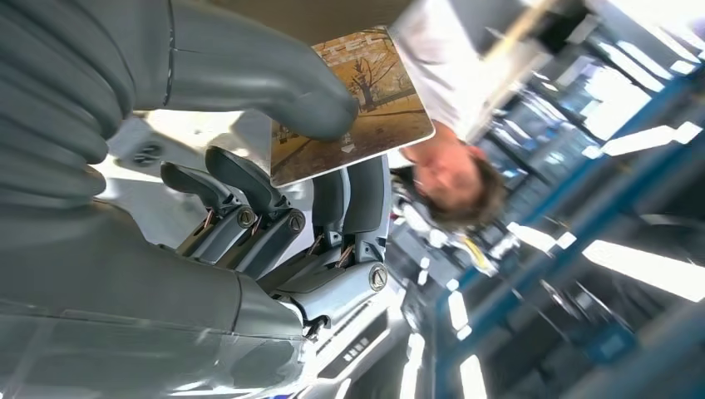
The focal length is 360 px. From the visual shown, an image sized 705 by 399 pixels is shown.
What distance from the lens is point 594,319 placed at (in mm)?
1868

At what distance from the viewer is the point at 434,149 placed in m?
0.835

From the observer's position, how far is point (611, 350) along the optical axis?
1.795m
